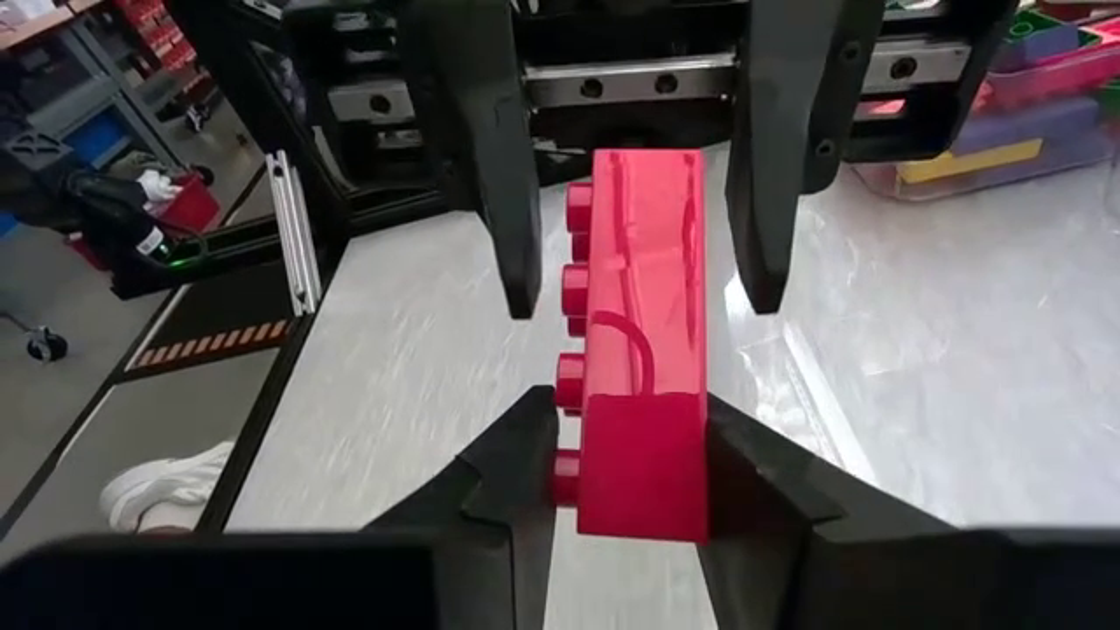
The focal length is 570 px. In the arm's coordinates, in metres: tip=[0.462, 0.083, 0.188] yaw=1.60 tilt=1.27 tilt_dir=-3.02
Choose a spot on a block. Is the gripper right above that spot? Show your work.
Block: at (639, 300)
Going straight down, the gripper lands at: (612, 411)
Error right in the picture ≈ 0.010 m
Error up in the picture ≈ 0.003 m
Picture right, in the arm's axes = (cos(yaw), sin(yaw)) = (cos(1.60), sin(1.60)) = (-0.029, 1.000)
Picture up, in the arm's axes = (-sin(yaw), cos(yaw)) = (-1.000, -0.029)
Move = error right × picture right + error up × picture up = 0.010 × (-0.029, 1.000) + 0.003 × (-1.000, -0.029) = (-0.003, 0.010) m
Goal = tip + move = (0.462, 0.083) + (-0.003, 0.010) = (0.459, 0.093) m
Length of the move = √((-0.003)² + 0.010²) = 0.010 m
Lined up (within 0.02 m)? 0.010 < 0.02, so yes
